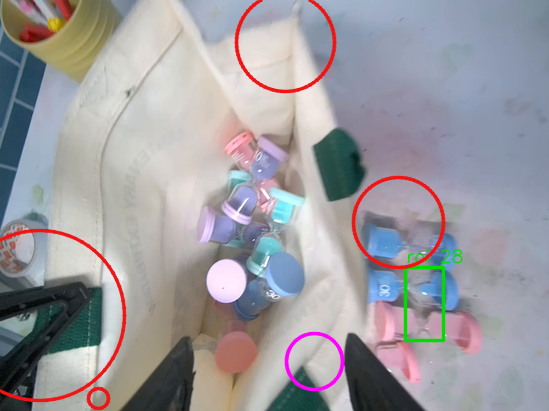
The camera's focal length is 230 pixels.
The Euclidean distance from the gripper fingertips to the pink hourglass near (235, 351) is 7.1 inches.
